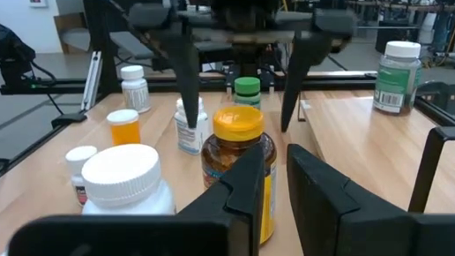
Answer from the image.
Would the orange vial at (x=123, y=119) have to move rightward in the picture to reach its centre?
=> Yes.
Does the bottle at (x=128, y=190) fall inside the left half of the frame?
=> Yes.
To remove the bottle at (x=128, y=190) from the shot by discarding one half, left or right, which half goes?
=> Left.
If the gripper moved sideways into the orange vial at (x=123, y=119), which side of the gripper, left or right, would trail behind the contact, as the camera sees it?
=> Right.
